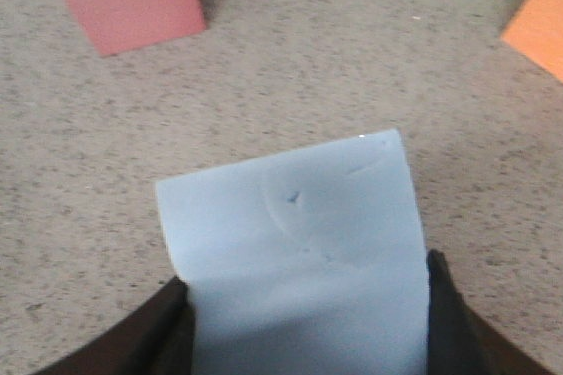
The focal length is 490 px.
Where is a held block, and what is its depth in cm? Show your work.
Location: (299, 281)
Edges: (192, 304), (426, 254)
Apparent size = √((426 - 192)² + (304 - 254)²) = 239 px
Actual size ≈ 5.3 cm
Distance = focal length · actual size / apparent size = 490 · 5.3 / 239 = 10.9 cm
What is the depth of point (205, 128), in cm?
27.0
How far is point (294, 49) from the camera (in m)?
0.285
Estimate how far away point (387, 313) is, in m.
0.109
